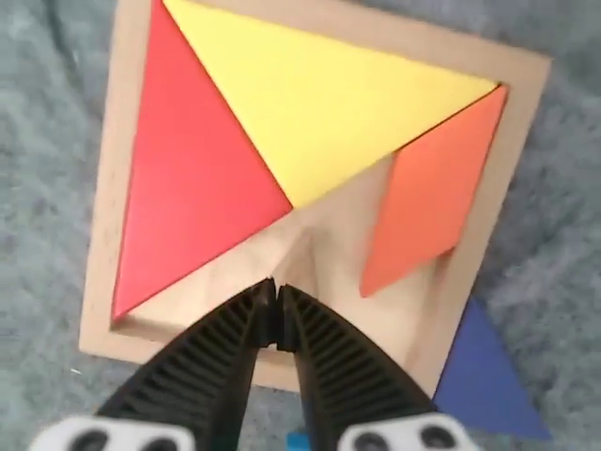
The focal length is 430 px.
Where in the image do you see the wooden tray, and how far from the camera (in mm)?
[98, 282], 139 mm

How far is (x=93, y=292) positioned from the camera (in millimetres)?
139

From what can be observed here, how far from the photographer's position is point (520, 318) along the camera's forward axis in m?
0.15

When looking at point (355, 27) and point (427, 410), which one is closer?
point (427, 410)

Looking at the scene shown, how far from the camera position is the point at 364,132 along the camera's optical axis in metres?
0.13

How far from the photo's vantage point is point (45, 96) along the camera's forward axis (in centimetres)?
13.0

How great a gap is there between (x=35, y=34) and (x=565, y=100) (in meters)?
0.16

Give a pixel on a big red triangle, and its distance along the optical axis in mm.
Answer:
(192, 184), 129 mm

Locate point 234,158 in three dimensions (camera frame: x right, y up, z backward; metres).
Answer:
(-0.018, 0.018, -0.127)

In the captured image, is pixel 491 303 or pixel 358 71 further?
pixel 491 303

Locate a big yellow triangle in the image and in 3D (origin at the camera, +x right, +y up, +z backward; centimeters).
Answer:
[318, 98], at (0.7, 3.5, -12.3)

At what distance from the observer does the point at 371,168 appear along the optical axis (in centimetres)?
13.3

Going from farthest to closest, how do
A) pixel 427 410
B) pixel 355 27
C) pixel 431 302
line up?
pixel 431 302 > pixel 355 27 > pixel 427 410

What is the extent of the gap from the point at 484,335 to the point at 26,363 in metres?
0.16

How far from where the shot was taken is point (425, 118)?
126 mm

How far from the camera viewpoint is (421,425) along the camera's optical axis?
0.07 m

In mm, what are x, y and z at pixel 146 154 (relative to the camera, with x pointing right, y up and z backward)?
(-44, 19, -126)

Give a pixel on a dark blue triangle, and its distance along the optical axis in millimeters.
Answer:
[485,375], 147 millimeters

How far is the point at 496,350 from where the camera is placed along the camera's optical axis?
0.473 feet
